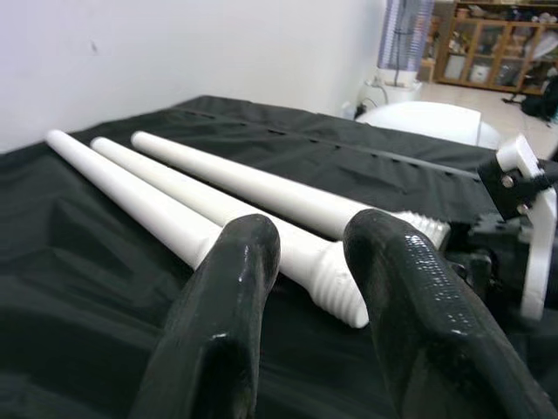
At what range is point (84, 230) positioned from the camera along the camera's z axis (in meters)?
0.273

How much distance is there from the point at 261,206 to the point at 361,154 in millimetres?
172

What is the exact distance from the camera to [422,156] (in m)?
0.424

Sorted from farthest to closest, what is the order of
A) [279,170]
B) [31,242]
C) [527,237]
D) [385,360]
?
1. [279,170]
2. [31,242]
3. [527,237]
4. [385,360]

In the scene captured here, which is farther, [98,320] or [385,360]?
[98,320]

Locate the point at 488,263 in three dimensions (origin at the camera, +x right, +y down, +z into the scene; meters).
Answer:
(0.123, 0.033, 0.212)

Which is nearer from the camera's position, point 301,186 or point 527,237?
point 527,237

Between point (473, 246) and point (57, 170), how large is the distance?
1.260ft

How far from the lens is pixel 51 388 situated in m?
0.168

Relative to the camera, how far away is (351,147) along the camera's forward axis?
44.4 cm

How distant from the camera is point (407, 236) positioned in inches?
2.94

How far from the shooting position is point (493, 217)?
236mm

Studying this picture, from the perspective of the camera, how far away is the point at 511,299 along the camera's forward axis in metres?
0.207

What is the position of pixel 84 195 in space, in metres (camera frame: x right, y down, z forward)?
(-0.180, -0.011, 0.320)

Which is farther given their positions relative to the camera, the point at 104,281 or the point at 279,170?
the point at 279,170

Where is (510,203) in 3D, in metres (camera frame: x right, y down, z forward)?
(0.129, -0.002, 0.201)

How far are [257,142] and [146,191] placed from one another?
0.184 m

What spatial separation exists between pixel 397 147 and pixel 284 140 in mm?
142

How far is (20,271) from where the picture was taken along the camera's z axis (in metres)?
0.230

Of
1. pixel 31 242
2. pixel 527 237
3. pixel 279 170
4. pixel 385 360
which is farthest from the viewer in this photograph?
pixel 279 170

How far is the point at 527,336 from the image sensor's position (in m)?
0.199

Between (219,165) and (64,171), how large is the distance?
16.4 cm

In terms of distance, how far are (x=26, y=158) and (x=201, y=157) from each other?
19.4 cm
